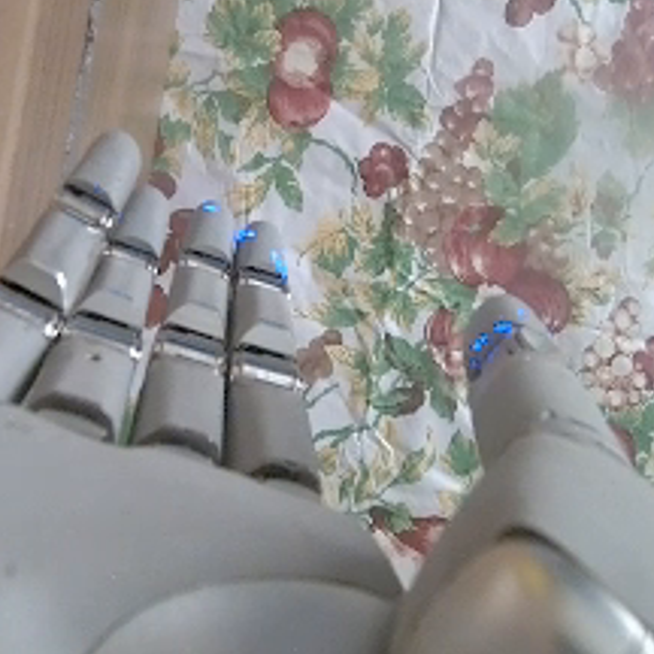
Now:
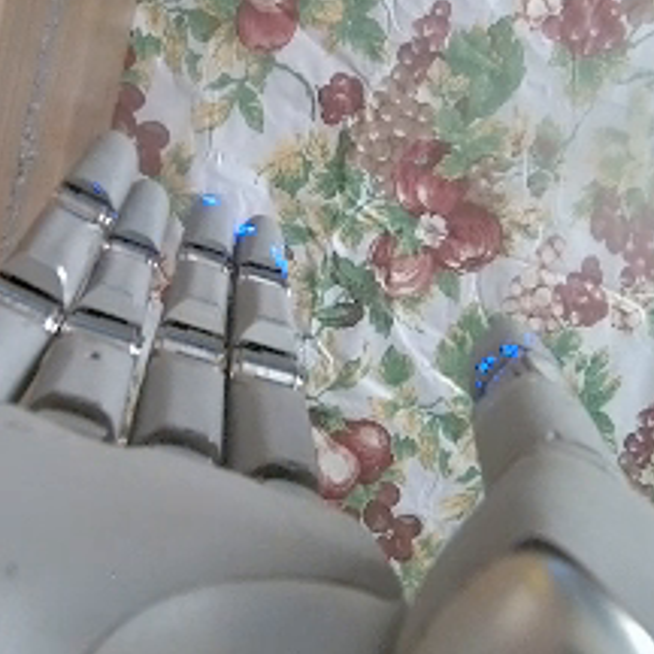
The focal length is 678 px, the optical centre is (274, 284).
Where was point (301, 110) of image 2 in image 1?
[341, 185]
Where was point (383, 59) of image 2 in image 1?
[424, 125]
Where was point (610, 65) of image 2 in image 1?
out of view
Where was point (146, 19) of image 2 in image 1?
[175, 105]
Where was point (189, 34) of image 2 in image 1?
[219, 116]
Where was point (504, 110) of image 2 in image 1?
[559, 168]
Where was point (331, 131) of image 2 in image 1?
[375, 205]
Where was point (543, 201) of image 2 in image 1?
[611, 262]
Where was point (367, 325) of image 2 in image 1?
[429, 411]
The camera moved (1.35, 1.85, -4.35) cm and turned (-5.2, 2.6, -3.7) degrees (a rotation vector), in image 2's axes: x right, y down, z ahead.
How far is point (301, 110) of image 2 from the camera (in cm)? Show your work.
Match in image 1: (341, 185)
Lens distortion: small, but non-square pixels can throw off triangulation
Estimated depth ~ 61.6 cm
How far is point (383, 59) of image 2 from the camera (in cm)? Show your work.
Match in image 1: (424, 125)
Lens distortion: small, but non-square pixels can throw off triangulation
Estimated depth ~ 61.8 cm
